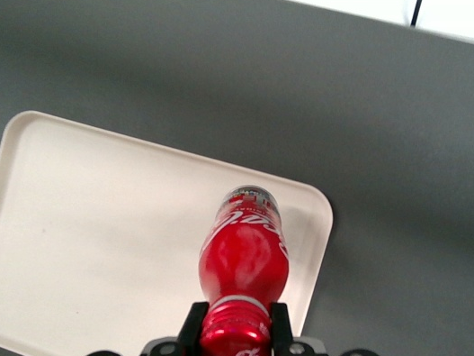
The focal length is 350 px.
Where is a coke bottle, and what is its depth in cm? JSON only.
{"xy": [245, 257], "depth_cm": 16.4}
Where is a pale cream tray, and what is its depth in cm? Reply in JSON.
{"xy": [100, 221], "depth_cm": 38.2}
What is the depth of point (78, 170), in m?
0.385
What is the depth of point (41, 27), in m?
0.392
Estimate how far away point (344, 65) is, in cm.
35.6
